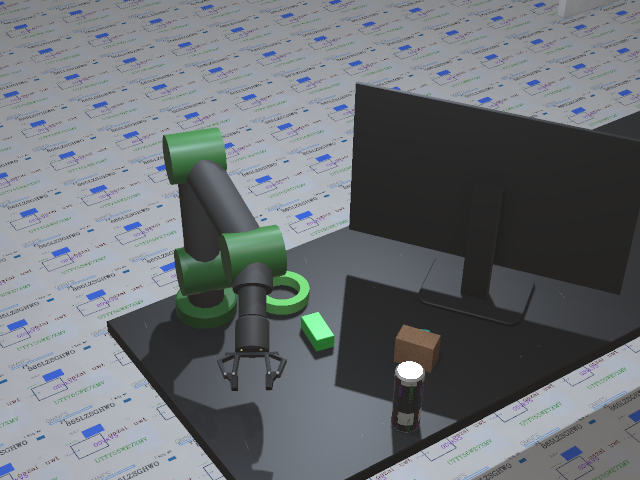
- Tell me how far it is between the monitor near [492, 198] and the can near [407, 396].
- 0.45 m
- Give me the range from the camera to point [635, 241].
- 2.61 m
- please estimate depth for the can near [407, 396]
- 2.07 m
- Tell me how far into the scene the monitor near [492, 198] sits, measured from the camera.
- 2.27 m
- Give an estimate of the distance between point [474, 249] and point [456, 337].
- 0.18 m
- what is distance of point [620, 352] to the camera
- 3.39 m
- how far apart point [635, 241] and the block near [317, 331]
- 0.79 m
